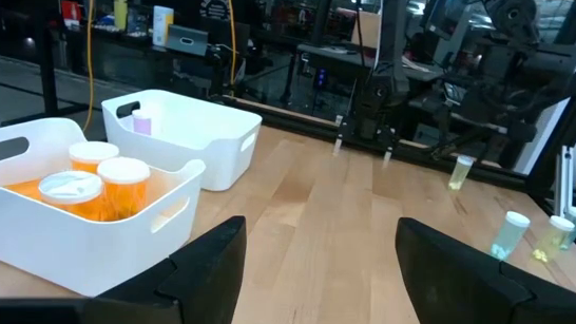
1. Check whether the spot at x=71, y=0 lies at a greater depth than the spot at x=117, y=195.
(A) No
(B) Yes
B
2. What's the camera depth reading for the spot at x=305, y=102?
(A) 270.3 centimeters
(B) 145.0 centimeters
A
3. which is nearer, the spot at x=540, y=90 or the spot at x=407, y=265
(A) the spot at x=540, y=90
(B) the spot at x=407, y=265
B
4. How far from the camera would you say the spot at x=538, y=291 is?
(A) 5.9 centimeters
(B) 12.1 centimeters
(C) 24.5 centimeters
A
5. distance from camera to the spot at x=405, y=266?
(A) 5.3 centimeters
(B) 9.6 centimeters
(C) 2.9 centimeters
B
